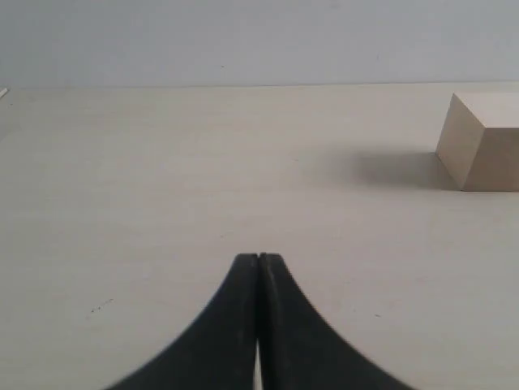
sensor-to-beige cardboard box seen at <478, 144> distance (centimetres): 39.9
